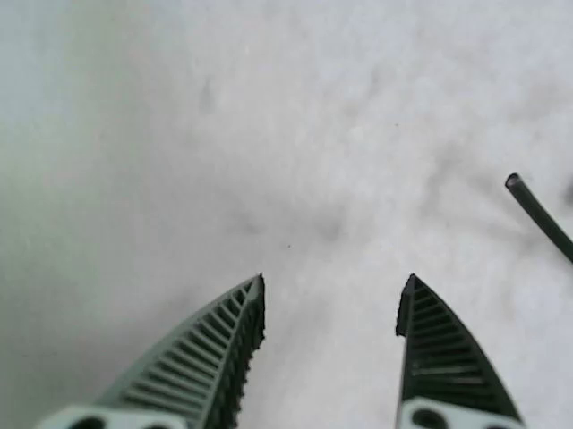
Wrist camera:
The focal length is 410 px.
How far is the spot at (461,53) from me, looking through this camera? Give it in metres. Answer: 0.133 metres, roughly.
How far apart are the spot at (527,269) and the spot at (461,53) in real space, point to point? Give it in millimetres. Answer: Around 74 millimetres, point to point.
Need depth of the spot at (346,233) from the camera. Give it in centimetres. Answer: About 13.9 centimetres from the camera.
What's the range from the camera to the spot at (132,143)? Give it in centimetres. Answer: It's about 14.5 centimetres away.
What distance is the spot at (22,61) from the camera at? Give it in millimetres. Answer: I'd estimate 147 millimetres.
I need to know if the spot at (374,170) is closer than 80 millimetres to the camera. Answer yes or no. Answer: No
